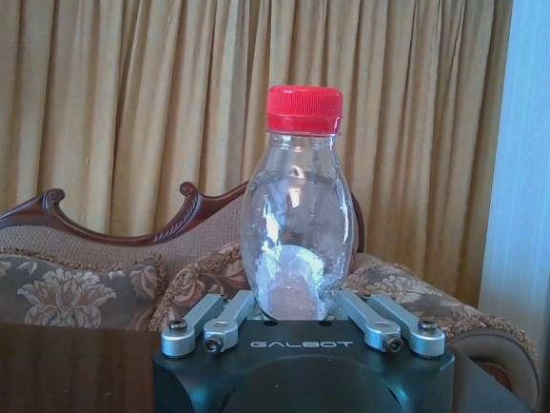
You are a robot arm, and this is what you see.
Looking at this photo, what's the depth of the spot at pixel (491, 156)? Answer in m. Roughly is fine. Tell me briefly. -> The spot at pixel (491, 156) lies at roughly 2.36 metres from the camera.
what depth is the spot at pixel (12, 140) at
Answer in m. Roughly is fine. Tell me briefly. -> Looking through the camera, the spot at pixel (12, 140) is about 2.03 metres away.
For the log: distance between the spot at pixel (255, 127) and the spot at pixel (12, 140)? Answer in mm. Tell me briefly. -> The distance from the spot at pixel (255, 127) to the spot at pixel (12, 140) is 1353 millimetres.
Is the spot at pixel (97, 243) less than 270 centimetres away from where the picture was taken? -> Yes.
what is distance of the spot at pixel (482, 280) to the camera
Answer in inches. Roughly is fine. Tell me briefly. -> The spot at pixel (482, 280) has a depth from the camera of 77 inches.
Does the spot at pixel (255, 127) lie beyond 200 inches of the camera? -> No.
